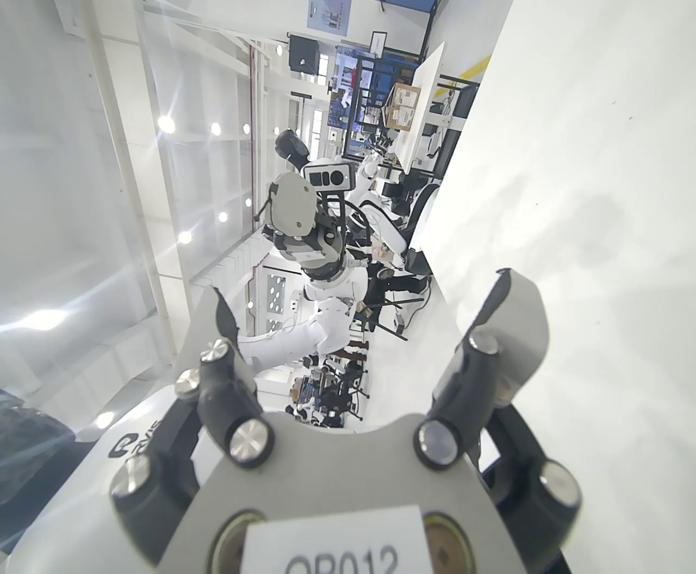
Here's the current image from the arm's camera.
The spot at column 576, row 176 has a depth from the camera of 0.23 m.
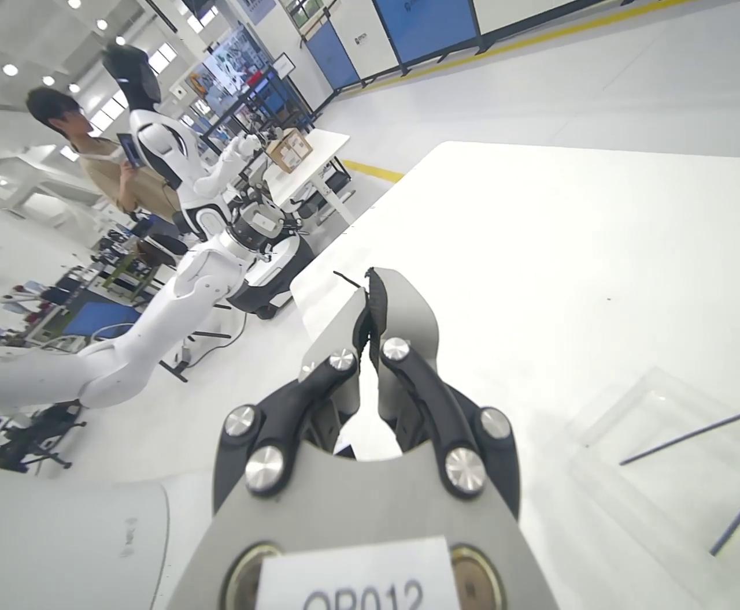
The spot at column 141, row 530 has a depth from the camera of 0.29 m.
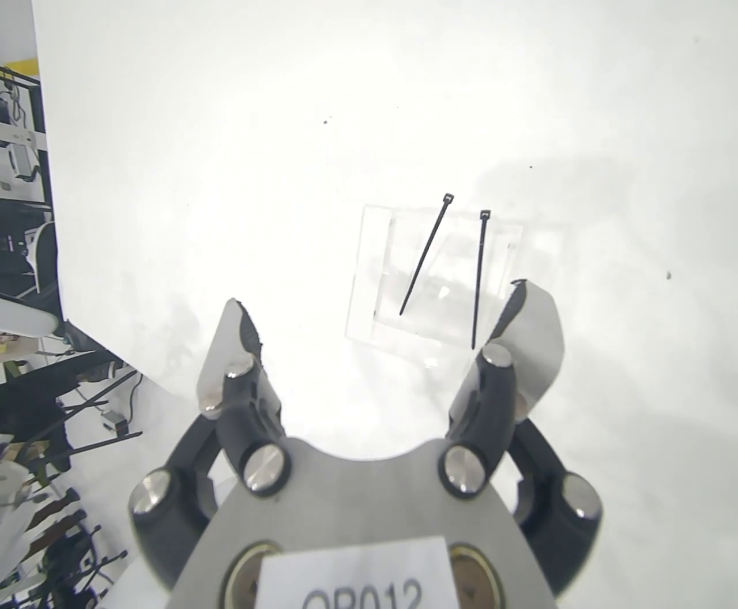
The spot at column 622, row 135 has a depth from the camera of 0.14 m.
